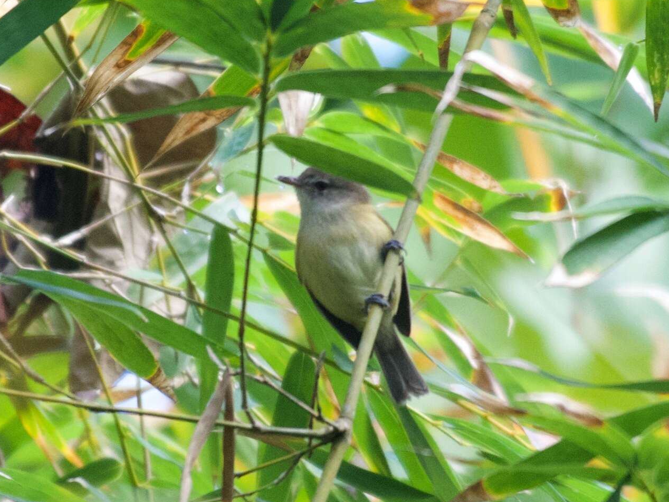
How long is the thin twig at (255, 218), as best you can tell?
5.6 inches, roughly.

real length of the leaf with brown spot at (366, 19)?
Around 3.0 inches, longest side.

How far is the thin twig at (255, 218) away from the leaf with brown spot at (366, 19)?
Best guess: 3.5 inches.

